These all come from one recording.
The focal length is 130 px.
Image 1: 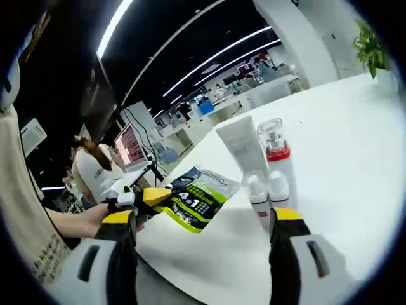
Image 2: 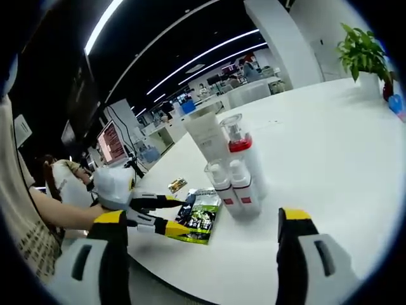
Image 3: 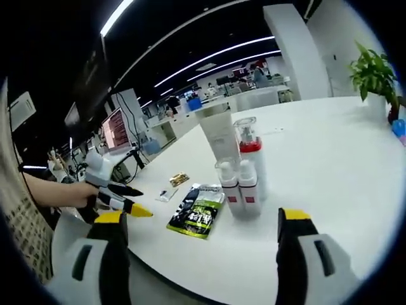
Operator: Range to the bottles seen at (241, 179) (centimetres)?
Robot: About 19.3 centimeters.
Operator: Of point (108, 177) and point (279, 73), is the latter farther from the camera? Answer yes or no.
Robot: Yes.
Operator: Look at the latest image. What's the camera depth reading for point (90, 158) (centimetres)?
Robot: About 21.4 centimeters.
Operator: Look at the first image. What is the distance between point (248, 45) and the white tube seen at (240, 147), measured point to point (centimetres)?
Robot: About 574.3 centimeters.
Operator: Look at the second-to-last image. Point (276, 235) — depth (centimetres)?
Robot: About 15.3 centimeters.
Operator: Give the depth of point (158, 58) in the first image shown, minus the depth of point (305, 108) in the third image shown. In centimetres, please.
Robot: 215.5 centimeters.
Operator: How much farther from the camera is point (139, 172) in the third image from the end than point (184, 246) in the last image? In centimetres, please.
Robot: 41.2 centimeters.
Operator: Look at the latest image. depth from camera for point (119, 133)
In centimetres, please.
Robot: About 65.3 centimeters.
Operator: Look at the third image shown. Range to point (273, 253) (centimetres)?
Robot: About 13.7 centimeters.
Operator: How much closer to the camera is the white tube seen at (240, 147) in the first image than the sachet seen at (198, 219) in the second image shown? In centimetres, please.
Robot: 6.5 centimeters.
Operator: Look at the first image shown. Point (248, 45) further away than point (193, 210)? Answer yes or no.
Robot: Yes.
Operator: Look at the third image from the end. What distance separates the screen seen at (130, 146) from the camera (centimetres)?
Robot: About 69.2 centimeters.
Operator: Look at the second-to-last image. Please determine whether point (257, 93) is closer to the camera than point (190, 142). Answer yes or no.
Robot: No.
